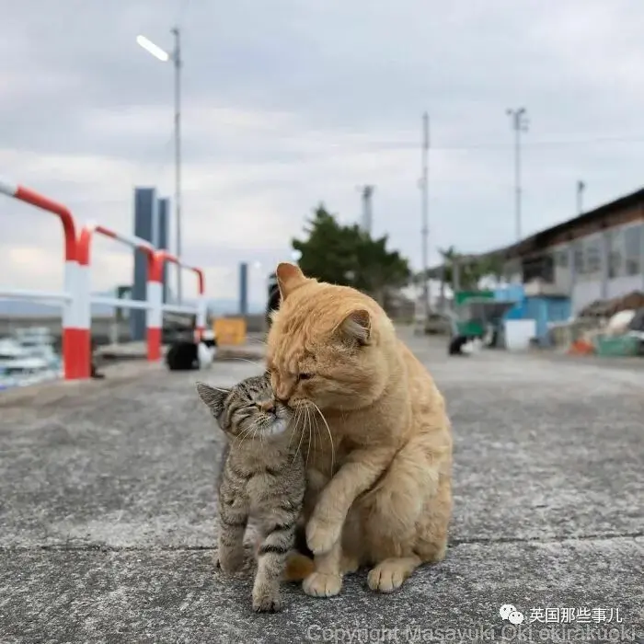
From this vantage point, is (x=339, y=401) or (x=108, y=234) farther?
(x=108, y=234)

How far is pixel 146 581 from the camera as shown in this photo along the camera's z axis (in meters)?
1.54

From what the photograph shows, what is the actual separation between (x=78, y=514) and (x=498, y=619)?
1310mm

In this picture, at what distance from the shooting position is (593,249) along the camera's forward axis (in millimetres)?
14656

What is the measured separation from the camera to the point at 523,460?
2.81 m

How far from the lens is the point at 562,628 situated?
1340 mm

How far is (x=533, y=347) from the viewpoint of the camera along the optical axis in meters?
12.0

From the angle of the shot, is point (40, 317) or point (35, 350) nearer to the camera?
point (35, 350)

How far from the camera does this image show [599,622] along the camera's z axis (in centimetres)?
135

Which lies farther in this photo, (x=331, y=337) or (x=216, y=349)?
(x=216, y=349)

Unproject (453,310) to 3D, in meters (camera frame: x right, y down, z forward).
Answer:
(2.98, -0.26, 14.61)

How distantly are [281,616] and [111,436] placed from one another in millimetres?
1979

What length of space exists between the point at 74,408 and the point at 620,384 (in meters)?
4.35

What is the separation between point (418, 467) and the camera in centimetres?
158

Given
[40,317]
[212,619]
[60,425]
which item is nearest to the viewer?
[212,619]

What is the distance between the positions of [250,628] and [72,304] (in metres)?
3.80

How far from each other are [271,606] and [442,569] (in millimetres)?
481

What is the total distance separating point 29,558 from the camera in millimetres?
1658

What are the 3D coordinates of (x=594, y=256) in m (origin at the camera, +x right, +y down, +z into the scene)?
(6.23, -1.50, 14.66)

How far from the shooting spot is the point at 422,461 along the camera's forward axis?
1.59m

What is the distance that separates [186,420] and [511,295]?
44.1 feet

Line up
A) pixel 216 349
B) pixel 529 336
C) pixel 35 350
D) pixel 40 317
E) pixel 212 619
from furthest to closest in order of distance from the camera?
1. pixel 40 317
2. pixel 35 350
3. pixel 529 336
4. pixel 216 349
5. pixel 212 619

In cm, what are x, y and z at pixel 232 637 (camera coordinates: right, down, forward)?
(-18, 63, 129)
